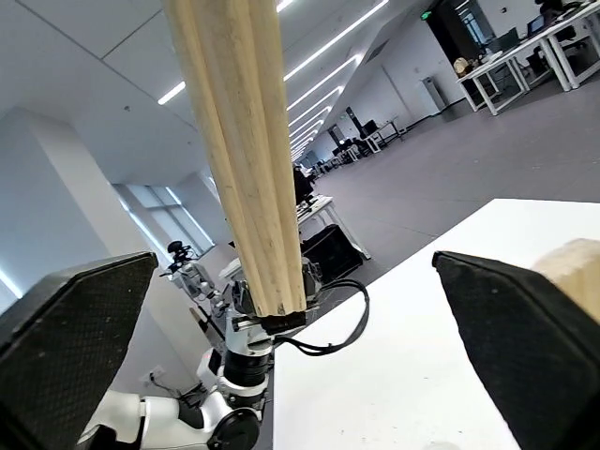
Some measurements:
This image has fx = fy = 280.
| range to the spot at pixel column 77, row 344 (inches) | 2.5 |
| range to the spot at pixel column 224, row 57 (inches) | 4.2 |
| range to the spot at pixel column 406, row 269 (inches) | 27.7 |
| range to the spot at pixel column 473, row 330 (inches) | 3.1 |
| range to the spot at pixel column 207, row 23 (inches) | 4.0 |
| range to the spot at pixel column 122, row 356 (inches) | 3.1 |
